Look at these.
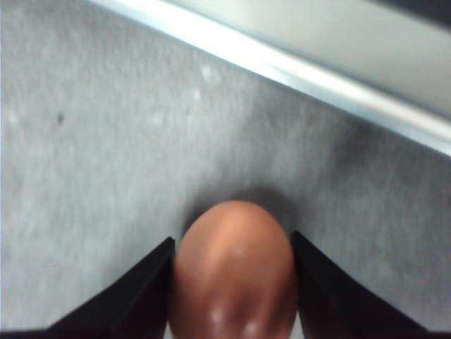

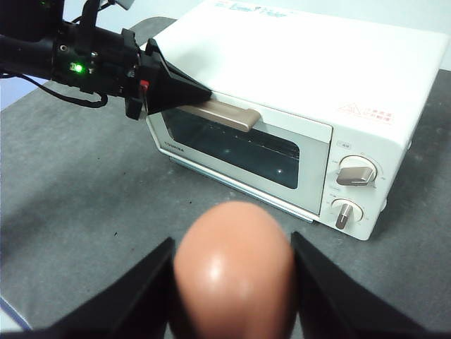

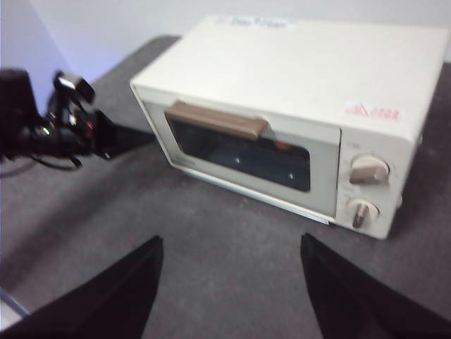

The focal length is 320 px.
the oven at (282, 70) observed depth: 0.39 m.
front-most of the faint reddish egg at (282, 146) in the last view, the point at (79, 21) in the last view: The faint reddish egg at (282, 146) in the last view.
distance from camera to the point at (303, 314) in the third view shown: 0.39 m.
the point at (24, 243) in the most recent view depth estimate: 0.54 m.
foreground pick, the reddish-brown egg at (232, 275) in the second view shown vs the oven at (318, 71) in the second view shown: The reddish-brown egg.
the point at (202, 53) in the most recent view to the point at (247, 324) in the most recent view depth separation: 0.06 m.
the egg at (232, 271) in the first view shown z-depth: 0.09 m.
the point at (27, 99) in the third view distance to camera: 0.40 m.
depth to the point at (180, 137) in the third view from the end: 0.13 m.
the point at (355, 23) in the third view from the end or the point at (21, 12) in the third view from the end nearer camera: The point at (355, 23) in the third view from the end.
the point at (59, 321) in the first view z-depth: 0.07 m.
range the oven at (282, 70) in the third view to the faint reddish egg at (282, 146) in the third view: 0.09 m.
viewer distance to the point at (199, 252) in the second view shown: 0.09 m.
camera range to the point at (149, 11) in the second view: 0.96 m.
